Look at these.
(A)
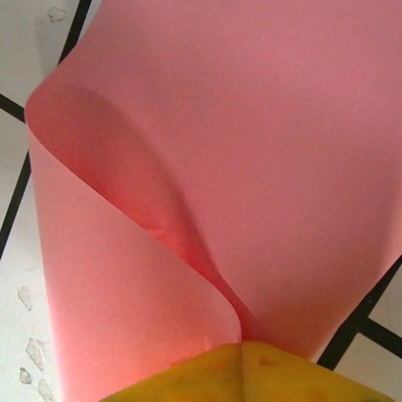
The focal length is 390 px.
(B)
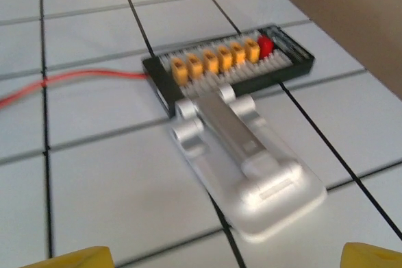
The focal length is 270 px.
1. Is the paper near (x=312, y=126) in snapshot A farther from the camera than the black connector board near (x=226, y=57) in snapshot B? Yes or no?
No.
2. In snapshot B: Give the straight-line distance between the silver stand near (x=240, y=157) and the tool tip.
0.087 meters.
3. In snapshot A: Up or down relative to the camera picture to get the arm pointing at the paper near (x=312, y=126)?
Up.
